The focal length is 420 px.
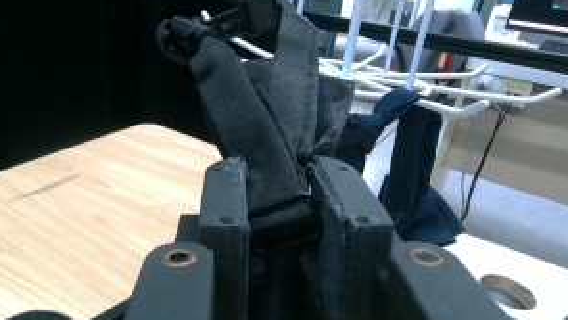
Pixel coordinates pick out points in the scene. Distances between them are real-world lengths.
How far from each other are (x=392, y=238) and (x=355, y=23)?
0.19 meters

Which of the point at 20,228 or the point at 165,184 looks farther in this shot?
the point at 165,184

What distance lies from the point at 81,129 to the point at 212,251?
4.710ft

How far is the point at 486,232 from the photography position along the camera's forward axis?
5.858 feet

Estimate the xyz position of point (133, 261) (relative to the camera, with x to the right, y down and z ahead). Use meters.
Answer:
(-0.139, 0.094, 0.369)

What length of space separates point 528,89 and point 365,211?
4.755 ft

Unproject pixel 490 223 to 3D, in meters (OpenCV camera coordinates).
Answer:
(0.873, 0.272, 1.855)

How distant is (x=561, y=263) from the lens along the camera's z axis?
1650mm

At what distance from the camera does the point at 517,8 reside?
5.268 ft

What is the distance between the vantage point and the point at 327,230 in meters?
0.09

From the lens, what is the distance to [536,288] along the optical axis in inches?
16.84

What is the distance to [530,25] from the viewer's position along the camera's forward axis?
161.4 cm

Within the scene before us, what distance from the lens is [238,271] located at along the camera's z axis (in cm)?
7.7

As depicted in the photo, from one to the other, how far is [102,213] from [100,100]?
1071 millimetres

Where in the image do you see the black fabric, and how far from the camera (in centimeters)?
[271,87], 13.4 centimeters

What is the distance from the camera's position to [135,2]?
138.0cm

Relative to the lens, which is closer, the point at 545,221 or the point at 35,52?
the point at 35,52

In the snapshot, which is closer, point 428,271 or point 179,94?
point 428,271
